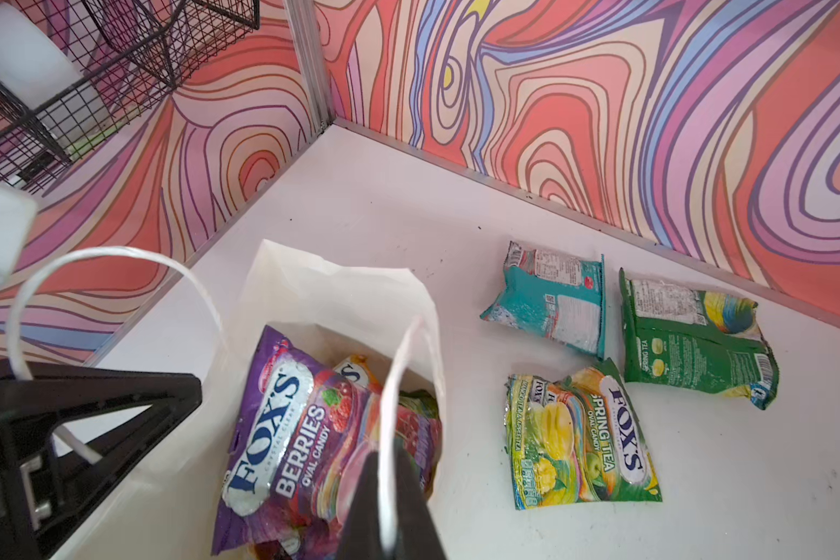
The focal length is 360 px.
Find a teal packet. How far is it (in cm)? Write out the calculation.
Position in the image: (548, 301)
Edges: (503, 275), (604, 308)
Span in the image = √((604 − 503)² + (308 − 275)²) = 106 px
Real span ≈ 13.1 cm
Distance = focal length × real span ÷ span in the image = 360 × 13.1 ÷ 106 = 44.5 cm
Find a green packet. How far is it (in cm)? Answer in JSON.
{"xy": [695, 345], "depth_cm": 41.4}
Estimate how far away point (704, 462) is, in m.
0.387
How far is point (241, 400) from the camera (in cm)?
25.8
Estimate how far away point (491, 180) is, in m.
0.642
